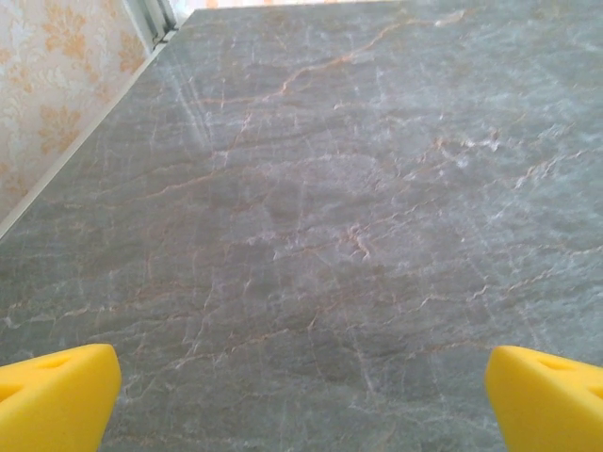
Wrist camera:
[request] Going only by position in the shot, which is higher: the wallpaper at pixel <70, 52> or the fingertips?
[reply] The wallpaper at pixel <70, 52>.
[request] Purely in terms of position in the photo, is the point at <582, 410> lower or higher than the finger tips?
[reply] Lower.
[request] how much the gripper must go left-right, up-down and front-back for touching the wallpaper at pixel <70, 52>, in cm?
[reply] 22.9 cm left / 6.9 cm up / 32.7 cm forward.
